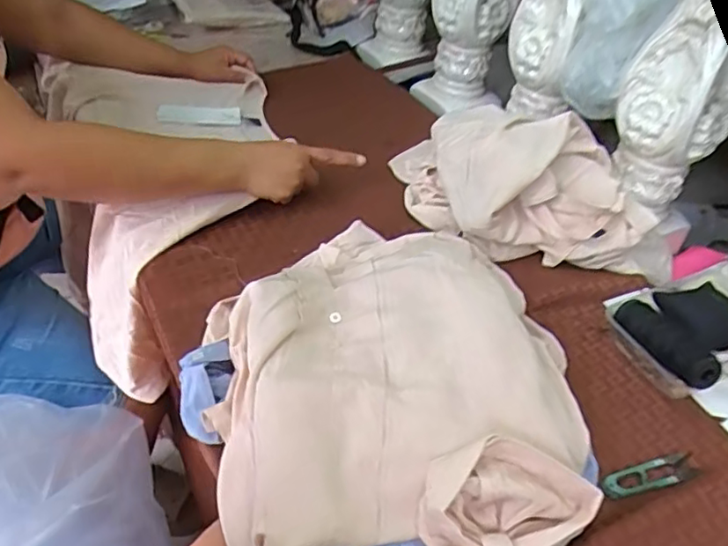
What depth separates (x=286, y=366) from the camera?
0.493 meters

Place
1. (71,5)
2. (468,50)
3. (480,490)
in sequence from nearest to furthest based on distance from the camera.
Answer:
(480,490)
(71,5)
(468,50)

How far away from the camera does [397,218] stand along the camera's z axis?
84.9 centimetres

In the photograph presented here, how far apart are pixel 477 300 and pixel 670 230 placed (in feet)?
1.441

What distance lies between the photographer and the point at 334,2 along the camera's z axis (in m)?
1.221

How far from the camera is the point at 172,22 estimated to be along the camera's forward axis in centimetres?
117.0

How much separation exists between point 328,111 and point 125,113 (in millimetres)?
356

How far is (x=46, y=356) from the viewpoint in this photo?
770mm

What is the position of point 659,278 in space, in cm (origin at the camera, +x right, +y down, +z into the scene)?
(35.8, 0.7, 73.3)

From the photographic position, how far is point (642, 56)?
743 mm

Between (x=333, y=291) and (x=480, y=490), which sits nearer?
(x=480, y=490)

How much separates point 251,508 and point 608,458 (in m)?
0.316

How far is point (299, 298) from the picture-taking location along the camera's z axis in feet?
1.852

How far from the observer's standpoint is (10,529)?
2.087ft

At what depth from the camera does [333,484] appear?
17.19 inches

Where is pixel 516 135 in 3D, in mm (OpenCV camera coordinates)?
(182, -165, 724)

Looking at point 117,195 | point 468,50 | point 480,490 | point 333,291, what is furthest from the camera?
point 468,50

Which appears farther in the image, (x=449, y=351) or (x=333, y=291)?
(x=333, y=291)

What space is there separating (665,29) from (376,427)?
0.594 meters

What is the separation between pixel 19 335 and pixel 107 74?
42.9cm

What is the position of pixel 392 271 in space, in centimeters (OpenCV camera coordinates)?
(2.8, -0.1, 60.5)

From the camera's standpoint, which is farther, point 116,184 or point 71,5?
point 71,5

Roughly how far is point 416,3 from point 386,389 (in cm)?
90.1
